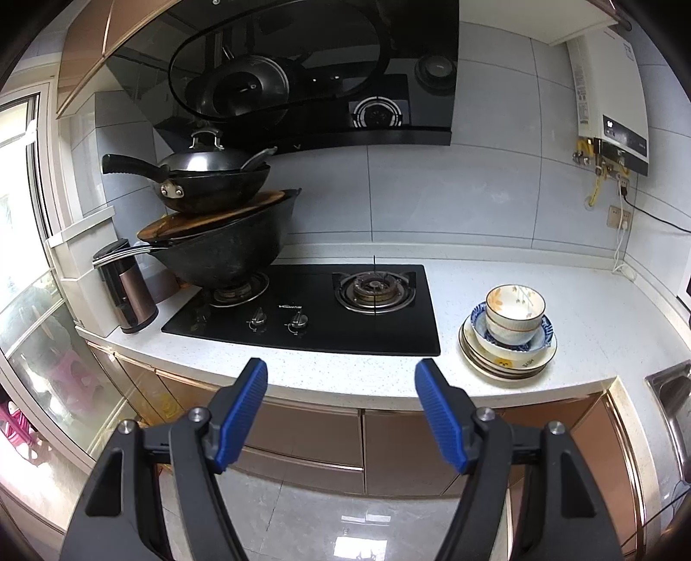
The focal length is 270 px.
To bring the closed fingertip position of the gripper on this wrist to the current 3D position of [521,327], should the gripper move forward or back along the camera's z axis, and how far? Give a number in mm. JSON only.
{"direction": "forward", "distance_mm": 235}

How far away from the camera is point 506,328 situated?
1.255ft

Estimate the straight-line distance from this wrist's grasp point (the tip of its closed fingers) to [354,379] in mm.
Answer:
351

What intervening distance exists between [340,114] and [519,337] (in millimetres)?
707

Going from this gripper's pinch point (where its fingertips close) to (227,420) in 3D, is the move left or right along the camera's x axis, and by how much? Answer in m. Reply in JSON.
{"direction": "left", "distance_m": 0.037}

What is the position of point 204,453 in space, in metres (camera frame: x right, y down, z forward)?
(-0.041, 0.049, 0.060)

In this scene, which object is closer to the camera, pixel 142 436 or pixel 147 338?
pixel 142 436

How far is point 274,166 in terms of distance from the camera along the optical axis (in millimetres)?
801

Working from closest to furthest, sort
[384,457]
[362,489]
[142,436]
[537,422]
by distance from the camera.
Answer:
[142,436]
[537,422]
[384,457]
[362,489]

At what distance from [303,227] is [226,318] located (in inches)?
16.73

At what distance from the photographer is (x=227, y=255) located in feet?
1.805

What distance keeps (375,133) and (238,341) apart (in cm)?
65.8

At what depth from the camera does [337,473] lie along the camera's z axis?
2.224ft

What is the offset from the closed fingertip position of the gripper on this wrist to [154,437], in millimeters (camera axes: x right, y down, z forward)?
(-63, 15, -68)

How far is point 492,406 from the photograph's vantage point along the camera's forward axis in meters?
0.394

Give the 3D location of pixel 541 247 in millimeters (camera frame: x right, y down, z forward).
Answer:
(739, -159, 772)

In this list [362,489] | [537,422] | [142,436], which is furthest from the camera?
[362,489]

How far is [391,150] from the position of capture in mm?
720

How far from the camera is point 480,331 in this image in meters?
0.443

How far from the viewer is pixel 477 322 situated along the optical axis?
1.498ft

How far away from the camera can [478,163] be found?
685mm

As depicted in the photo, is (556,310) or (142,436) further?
(556,310)

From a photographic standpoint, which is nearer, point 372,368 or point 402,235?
point 372,368

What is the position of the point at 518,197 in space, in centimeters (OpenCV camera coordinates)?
(58.7, -31.1, 70.7)

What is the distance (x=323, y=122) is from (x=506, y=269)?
732 mm

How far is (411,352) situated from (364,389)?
12.4 cm

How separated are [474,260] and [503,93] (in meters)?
0.587
